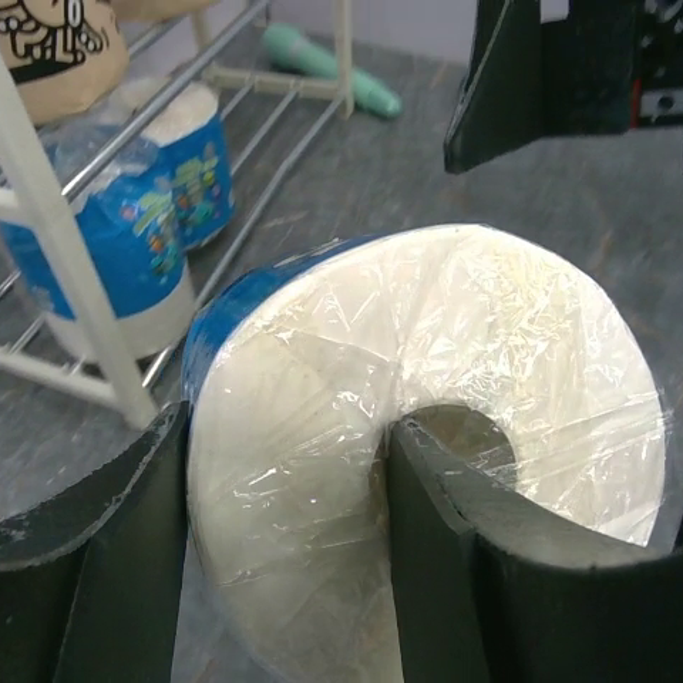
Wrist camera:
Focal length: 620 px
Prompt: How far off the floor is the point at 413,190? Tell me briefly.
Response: It's 0 mm up.

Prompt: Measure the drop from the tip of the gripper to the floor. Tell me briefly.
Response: The tips are 242 mm up.

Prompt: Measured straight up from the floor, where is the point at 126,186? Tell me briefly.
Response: It's 150 mm up.

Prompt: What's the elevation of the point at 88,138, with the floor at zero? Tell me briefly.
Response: Its height is 184 mm.

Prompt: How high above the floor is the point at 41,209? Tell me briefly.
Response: It's 194 mm up.

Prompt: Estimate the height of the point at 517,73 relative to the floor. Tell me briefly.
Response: Its height is 238 mm.

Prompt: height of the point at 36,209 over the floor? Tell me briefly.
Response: It's 194 mm up.

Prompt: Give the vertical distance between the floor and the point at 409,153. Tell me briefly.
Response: Its height is 0 mm.

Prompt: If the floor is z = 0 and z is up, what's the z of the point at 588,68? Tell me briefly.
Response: Its height is 236 mm.

